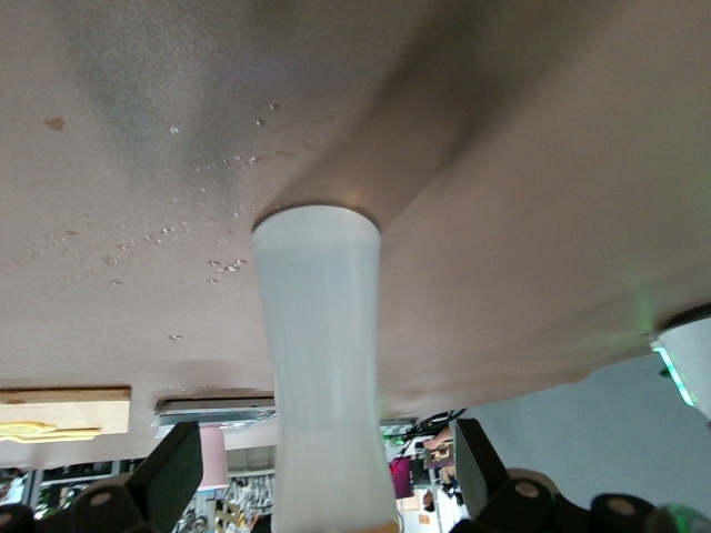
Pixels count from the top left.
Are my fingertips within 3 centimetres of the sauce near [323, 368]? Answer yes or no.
No
